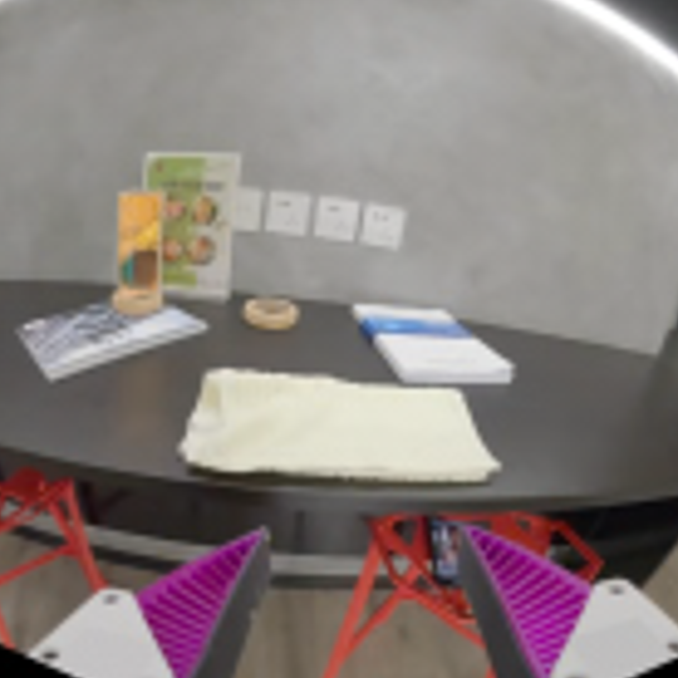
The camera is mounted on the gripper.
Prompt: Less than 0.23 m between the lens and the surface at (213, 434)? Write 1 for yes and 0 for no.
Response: 0

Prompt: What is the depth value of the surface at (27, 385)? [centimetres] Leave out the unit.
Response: 48.6

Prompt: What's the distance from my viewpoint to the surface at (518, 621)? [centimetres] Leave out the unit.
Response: 8.6

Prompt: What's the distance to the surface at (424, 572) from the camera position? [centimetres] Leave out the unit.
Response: 65.7

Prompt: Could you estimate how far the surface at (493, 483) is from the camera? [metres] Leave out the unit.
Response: 0.453

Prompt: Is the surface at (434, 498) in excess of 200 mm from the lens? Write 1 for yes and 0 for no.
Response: 1

